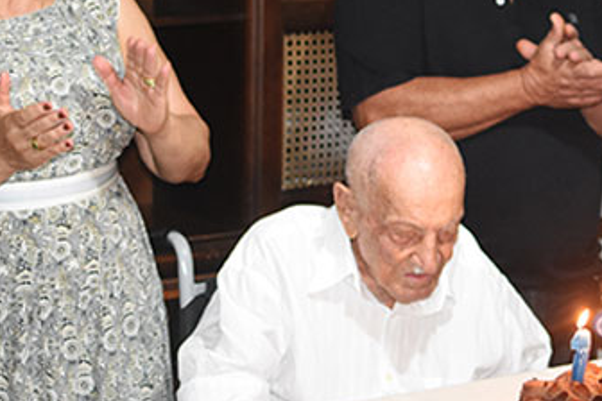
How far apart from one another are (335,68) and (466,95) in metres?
0.55

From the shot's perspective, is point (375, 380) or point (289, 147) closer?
point (375, 380)

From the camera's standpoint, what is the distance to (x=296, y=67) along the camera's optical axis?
11.6 feet

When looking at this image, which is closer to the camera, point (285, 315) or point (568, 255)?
point (285, 315)

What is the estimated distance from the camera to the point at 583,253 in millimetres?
3231

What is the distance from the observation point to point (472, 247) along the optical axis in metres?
2.61

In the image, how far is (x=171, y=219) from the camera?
12.0 ft

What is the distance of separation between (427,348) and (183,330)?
39 cm

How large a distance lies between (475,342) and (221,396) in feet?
1.44

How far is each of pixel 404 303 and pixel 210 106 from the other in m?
1.28

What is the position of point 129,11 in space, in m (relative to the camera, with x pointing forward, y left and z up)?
(2.82, 0.29, 0.32)

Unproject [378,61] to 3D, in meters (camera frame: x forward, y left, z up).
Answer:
(3.14, -0.15, 0.26)

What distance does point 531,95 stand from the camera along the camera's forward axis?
301cm

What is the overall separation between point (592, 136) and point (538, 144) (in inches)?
5.9

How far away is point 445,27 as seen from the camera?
124 inches

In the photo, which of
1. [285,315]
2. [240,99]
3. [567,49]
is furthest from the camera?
[240,99]

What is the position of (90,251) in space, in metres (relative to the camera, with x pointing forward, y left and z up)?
(2.66, 0.34, -0.08)

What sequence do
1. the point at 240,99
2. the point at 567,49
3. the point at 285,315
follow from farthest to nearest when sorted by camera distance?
1. the point at 240,99
2. the point at 567,49
3. the point at 285,315

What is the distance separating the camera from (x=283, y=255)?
245 cm

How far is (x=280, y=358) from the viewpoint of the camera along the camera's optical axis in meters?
2.44

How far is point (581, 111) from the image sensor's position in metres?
3.25

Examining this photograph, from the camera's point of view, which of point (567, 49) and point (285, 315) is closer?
point (285, 315)

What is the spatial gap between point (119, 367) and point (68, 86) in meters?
0.46
